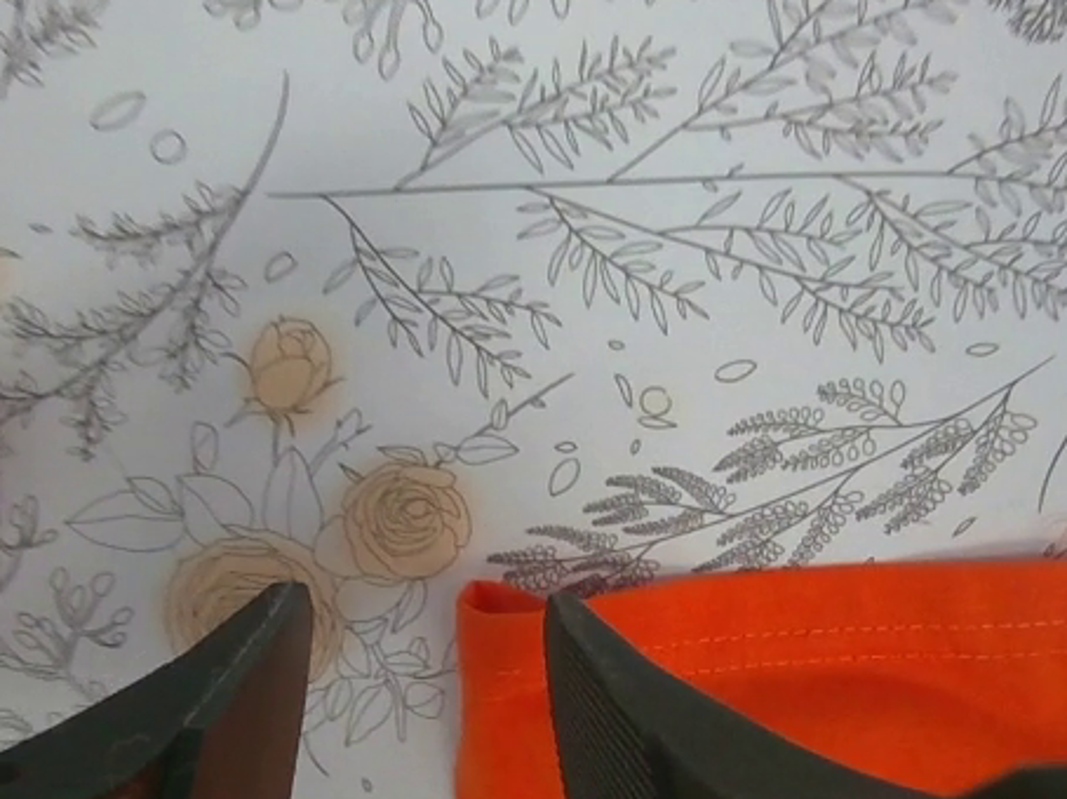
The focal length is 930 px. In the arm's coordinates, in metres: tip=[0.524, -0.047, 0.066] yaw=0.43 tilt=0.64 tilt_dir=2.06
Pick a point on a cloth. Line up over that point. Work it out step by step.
Cloth: at (929, 675)
Where the gripper would land: (432, 529)
Error right in the image ≈ 0.103 m
Error up in the image ≈ -0.027 m
Image right, in the arm's axes = (cos(yaw), sin(yaw)) = (cos(0.43), sin(0.43)) = (0.909, 0.417)
Image up, in the arm's axes = (-sin(yaw), cos(yaw)) = (-0.417, 0.909)
Move = error right × image right + error up × image up = 0.103 × (0.909, 0.417) + (-0.027) × (-0.417, 0.909) = (0.105, 0.018) m
New position = tip + move = (0.524, -0.047) + (0.105, 0.018) = (0.629, -0.029) m
Length of the move = √(0.105² + 0.018²) = 0.107 m
Lined up already (within 0.02 m)? 0.107 ≥ 0.02, so no
